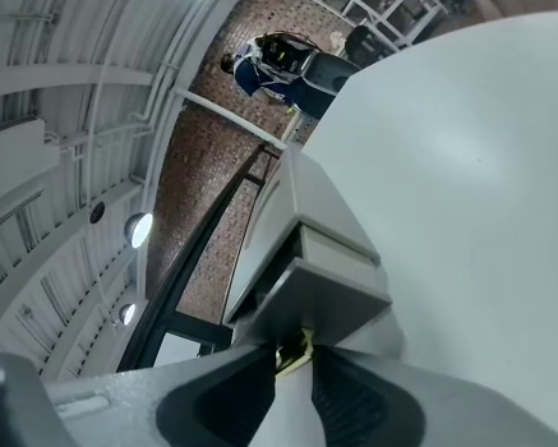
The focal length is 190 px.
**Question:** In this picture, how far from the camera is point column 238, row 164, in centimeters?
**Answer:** 293.2 cm

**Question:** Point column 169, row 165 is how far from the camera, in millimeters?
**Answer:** 2886 mm

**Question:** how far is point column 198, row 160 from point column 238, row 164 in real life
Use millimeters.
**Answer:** 621 mm

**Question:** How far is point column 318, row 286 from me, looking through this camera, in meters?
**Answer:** 0.077 m

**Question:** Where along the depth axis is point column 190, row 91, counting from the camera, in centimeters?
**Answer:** 241.3 cm

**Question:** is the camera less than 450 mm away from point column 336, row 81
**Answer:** no

